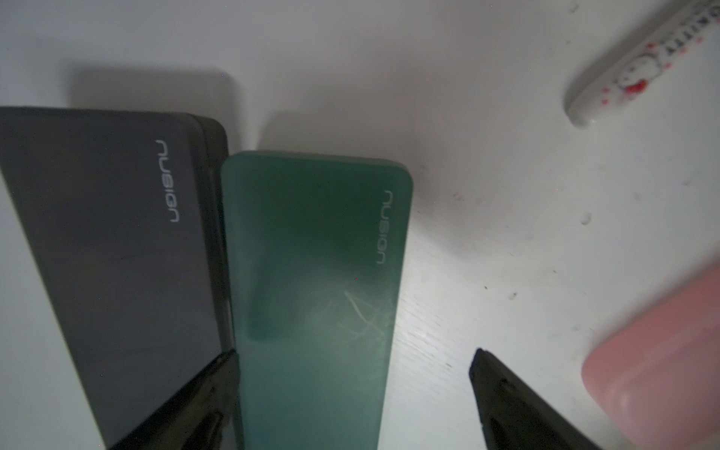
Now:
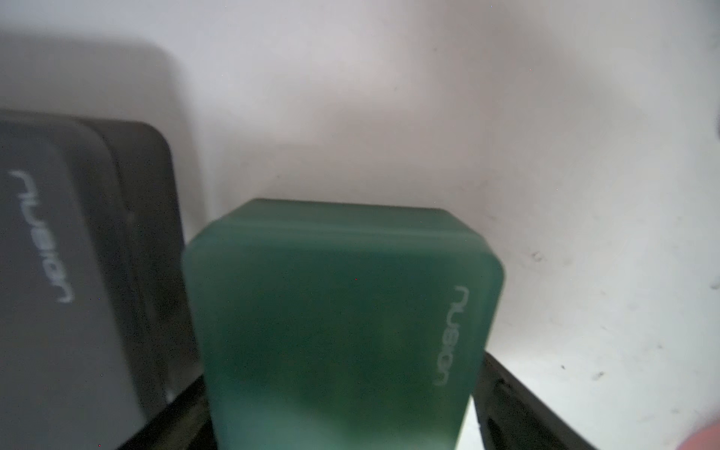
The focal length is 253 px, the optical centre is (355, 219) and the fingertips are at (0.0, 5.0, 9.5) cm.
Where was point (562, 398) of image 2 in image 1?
[489, 315]
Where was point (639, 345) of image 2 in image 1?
[539, 270]
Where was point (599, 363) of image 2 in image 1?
[512, 285]
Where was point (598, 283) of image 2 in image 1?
[502, 218]
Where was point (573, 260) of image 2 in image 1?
[482, 200]
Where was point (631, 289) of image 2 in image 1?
[525, 224]
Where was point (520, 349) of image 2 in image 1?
[453, 271]
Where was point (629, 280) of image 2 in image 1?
[523, 216]
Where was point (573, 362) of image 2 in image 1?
[492, 283]
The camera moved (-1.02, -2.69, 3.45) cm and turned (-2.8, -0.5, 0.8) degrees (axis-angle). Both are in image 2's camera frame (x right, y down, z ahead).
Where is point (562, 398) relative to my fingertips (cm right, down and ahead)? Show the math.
Match in image 1: (489, 315)
Lens distortion: small
Without the rotation = (489, 315) rotated by (2.8, 0.5, -0.8) degrees = (491, 300)
Shift in y = 300 - 398 = -98 px
Pixels from centre = 300 - 219 = 81 px
Depth = (focal length * move down - pixels from centre * move ahead) / shift = (253 * (-2.69) - 81 * 3.45) / (-98) = (-680.57 - 279.45) / (-98) = -960.02 / (-98) = 9.8 cm
Right of the camera: about 8.0 cm
Down from the camera: about 6.5 cm
Offset = (right, down, depth) - fingertips = (8.0, 6.5, 9.8) - (0.0, 5.0, 9.5) = (8.0, 1.5, 0.3) cm
Between the fingers? no
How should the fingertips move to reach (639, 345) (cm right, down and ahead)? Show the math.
Match in image 1: (539, 270)
Lens distortion: small
Without the rotation = (539, 270) rotated by (2.8, 0.5, -0.8) degrees = (541, 255)
Shift in x = 541 - 639 = -98 px
Pixels from centre = 541 - 355 = 186 px
Depth = (focal length * move right - pixels from centre * move ahead) / shift = (253 * (-1.02) - 186 * 3.45) / (-98) = (-258.06 - 641.7) / (-98) = -899.76 / (-98) = 9.2 cm
Right of the camera: about 10.3 cm
Down from the camera: about 4.3 cm
Offset = (right, down, depth) - fingertips = (10.3, 4.3, 9.2) - (0.0, 5.0, 9.5) = (10.3, -0.7, -0.3) cm
Between the fingers? no
